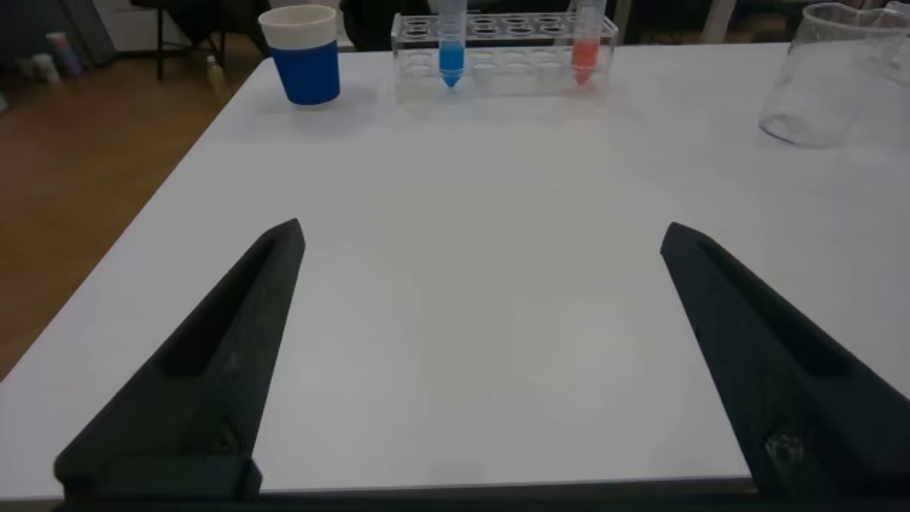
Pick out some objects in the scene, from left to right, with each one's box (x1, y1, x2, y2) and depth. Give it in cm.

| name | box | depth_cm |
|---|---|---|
| white bottle | [33, 53, 61, 84] | 244.2 |
| yellow bottle | [206, 55, 230, 107] | 212.3 |
| blue paper cup | [259, 4, 340, 105] | 44.4 |
| clear test tube rack | [391, 13, 619, 101] | 56.6 |
| tube with blue liquid | [438, 0, 466, 88] | 49.3 |
| tube with red liquid | [572, 0, 607, 85] | 49.9 |
| clear beaker | [759, 3, 910, 146] | 37.5 |

